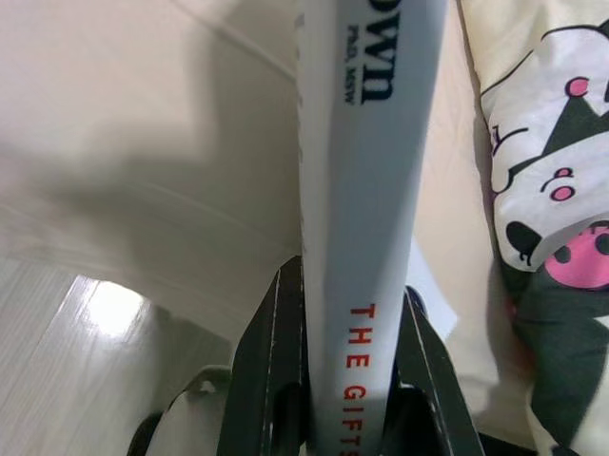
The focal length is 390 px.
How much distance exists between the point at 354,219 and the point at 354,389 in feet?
0.095

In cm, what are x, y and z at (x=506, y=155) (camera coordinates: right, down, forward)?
(13.1, -4.7, 25.2)

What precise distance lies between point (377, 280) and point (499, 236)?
0.229 metres

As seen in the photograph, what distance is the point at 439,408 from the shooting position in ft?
0.203

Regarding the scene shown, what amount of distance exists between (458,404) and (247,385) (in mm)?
35

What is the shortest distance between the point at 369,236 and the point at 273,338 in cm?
2.9

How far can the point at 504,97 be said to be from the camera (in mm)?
259

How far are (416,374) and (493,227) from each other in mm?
216

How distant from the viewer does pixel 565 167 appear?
0.239 metres

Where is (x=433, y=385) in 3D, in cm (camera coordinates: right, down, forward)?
(2.1, 2.7, 6.5)

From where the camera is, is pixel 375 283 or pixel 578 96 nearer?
pixel 375 283

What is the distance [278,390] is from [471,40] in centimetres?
27.5

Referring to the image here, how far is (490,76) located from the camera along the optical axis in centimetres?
26.0

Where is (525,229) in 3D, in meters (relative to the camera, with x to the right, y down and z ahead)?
(0.141, 0.002, 0.248)

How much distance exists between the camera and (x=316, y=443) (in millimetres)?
69

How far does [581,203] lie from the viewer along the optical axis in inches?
9.23

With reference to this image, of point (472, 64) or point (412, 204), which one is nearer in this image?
point (412, 204)

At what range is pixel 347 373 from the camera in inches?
2.40

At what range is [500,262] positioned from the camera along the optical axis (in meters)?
0.254

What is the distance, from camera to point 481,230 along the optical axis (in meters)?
0.248

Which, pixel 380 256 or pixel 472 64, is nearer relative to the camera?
pixel 380 256
